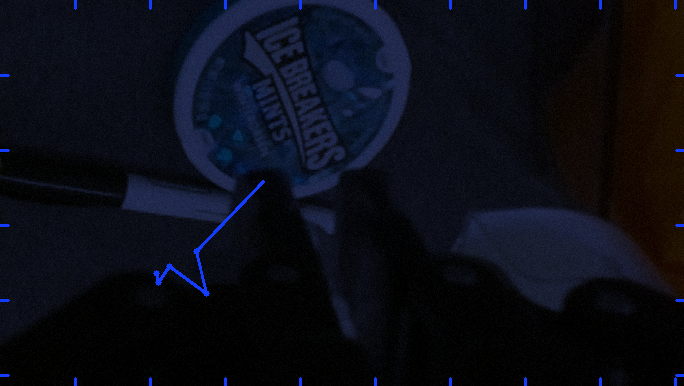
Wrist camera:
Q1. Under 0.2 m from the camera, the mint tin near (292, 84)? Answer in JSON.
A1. {"estimate": false}

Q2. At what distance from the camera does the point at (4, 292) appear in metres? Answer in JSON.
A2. {"estimate_m": 0.331}

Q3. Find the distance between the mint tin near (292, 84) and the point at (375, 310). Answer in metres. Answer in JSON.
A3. {"estimate_m": 0.160}

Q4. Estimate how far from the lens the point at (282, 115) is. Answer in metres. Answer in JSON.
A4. {"estimate_m": 0.304}

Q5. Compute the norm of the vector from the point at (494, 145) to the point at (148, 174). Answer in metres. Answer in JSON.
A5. {"estimate_m": 0.129}

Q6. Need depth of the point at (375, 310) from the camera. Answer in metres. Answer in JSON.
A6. {"estimate_m": 0.150}

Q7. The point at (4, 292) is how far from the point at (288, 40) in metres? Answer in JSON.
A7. {"estimate_m": 0.143}

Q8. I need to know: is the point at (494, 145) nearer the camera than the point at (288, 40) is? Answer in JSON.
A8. {"estimate": false}

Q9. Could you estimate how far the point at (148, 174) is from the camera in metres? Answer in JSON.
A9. {"estimate_m": 0.322}

